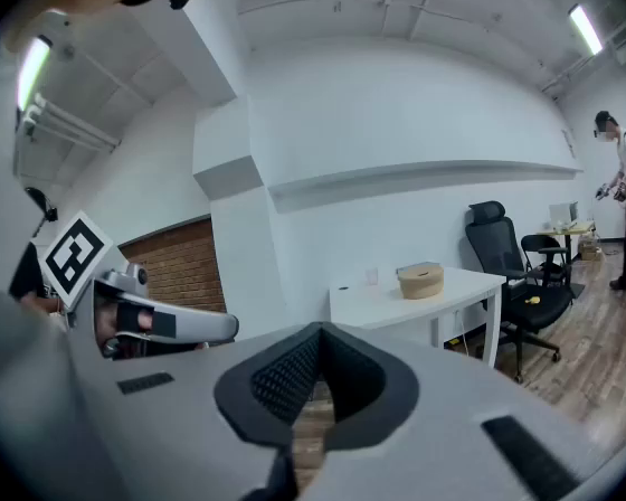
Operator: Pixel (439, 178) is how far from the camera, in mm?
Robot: ~1089 mm
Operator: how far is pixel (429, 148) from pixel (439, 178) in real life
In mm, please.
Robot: ~287 mm
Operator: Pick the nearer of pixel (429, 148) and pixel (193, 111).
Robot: Pixel (429, 148)
